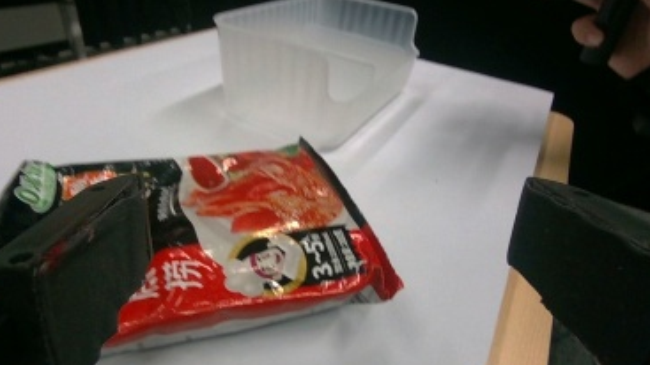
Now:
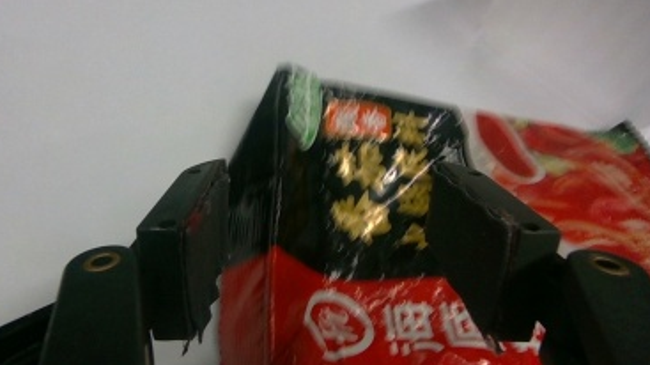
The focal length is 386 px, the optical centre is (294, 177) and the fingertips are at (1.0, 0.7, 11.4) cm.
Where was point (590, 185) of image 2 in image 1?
[253, 180]
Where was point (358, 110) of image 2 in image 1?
[86, 178]
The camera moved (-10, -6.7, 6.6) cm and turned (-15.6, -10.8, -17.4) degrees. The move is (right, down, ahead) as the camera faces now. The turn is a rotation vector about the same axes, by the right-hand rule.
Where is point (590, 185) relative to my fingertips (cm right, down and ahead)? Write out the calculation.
Same point in image 1: (253, 180)
Lens distortion: small
With the camera's turn undone = (253, 180) rotated by (15.6, 10.8, 17.4) degrees = (343, 72)
Disparity in x = 343 - 590 = -247 px
Pixels from centre = 343 - 294 = 49 px
Depth = (focal length * move right - pixels from centre * move ahead) / disparity = (386 * (-10) - 49 * 6.6) / (-247) = (-3860 - 323.4) / (-247) = -4183.4 / (-247) = 16.9 cm
Right of the camera = (x - centre x) * depth / focal length = (590 - 294) * 16.9 / 386 = 13.0 cm
Down from the camera = (y - centre y) * depth / focal length = (185 - 177) * 16.9 / 386 = 0.4 cm
Offset = (right, down, depth) - fingertips = (13.0, 0.4, 16.9) - (1.0, 0.7, 11.4) = (12.0, -0.3, 5.5) cm
Between the fingers? no
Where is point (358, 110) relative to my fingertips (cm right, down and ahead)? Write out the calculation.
Same point in image 1: (86, 178)
Lens distortion: small
With the camera's turn undone = (86, 178) rotated by (15.6, 10.8, 17.4) degrees = (187, 24)
Disparity in x = 187 - 358 = -171 px
Pixels from centre = 187 - 294 = -107 px
Depth = (focal length * move right - pixels from centre * move ahead) / disparity = (386 * (-10) - (-107) * 6.6) / (-171) = (-3860 - (-706.2)) / (-171) = -3153.8 / (-171) = 18.4 cm
Right of the camera = (x - centre x) * depth / focal length = (358 - 294) * 18.4 / 386 = 3.1 cm
Down from the camera = (y - centre y) * depth / focal length = (110 - 177) * 18.4 / 386 = -3.2 cm
Offset = (right, down, depth) - fingertips = (3.1, -3.2, 18.4) - (1.0, 0.7, 11.4) = (2.1, -3.9, 7.0) cm
Between the fingers? no
